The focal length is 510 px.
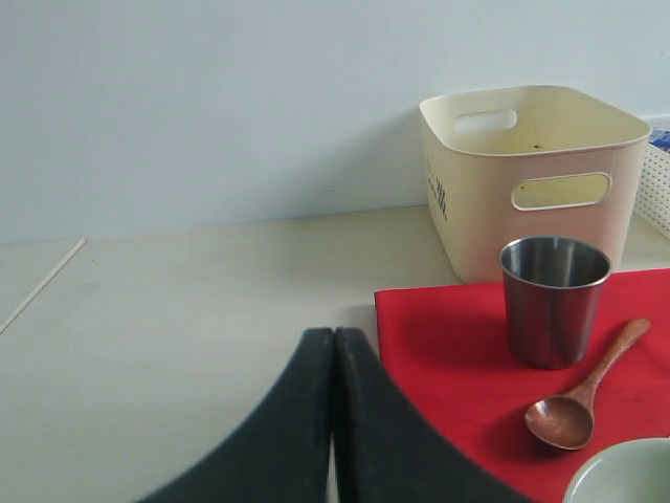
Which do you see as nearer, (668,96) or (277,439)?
(277,439)

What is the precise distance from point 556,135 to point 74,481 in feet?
1.89

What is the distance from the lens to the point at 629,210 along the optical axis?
456 mm

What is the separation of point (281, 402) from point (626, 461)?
0.26 m

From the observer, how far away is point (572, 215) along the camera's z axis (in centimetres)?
43.8

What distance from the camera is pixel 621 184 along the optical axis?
43.2cm

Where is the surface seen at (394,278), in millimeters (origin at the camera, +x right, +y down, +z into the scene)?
(63, 52, 532)

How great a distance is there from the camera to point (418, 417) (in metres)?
0.08

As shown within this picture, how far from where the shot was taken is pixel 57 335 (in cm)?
50.6

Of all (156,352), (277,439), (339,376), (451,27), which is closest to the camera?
(277,439)

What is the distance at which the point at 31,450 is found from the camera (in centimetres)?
37.8

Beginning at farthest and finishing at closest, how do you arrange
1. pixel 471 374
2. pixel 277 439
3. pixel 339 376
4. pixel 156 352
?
pixel 156 352
pixel 471 374
pixel 339 376
pixel 277 439

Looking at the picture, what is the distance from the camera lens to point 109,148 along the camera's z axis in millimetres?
642

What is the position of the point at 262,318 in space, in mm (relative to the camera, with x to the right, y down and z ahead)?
(-68, 86, 495)

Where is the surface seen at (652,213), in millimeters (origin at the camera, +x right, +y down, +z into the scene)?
(344, -16, 560)

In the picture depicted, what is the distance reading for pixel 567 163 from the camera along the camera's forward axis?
41.3 cm

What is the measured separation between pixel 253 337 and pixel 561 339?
0.837 ft

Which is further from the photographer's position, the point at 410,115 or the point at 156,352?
the point at 410,115

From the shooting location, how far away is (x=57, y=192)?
0.67m

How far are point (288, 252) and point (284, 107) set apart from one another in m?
0.17

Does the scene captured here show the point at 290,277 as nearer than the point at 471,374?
No

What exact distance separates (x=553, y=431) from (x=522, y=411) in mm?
26

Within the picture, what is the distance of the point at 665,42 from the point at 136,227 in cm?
68.3
